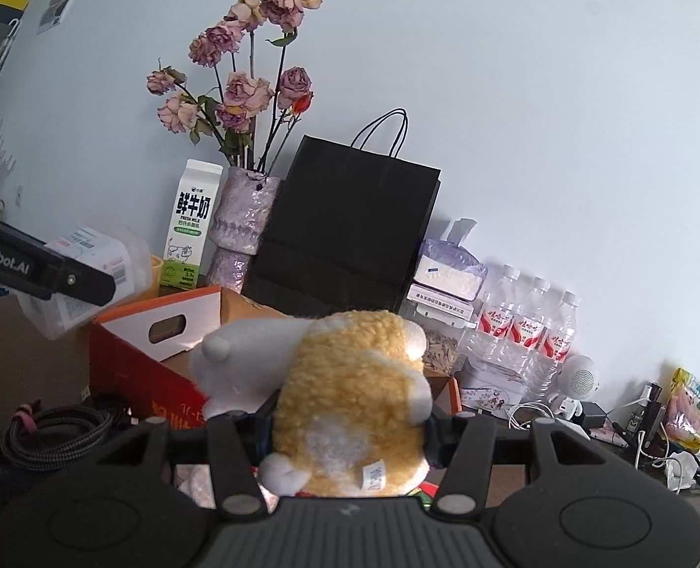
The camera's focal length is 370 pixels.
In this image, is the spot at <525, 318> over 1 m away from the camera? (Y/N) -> N.
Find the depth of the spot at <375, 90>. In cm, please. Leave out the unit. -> 65.0
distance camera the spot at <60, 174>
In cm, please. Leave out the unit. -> 94.2
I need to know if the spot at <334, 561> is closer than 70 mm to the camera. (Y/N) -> Y.
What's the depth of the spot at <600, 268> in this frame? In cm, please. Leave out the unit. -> 56.8
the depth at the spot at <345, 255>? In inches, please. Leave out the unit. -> 23.0
